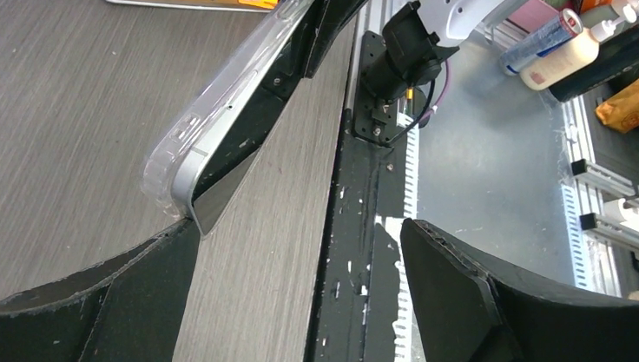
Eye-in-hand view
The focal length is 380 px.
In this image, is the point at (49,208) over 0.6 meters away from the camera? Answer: nope
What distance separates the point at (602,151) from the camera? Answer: approximately 2.471 meters
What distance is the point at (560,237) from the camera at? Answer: approximately 0.662 meters
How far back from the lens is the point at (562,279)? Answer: approximately 0.626 meters
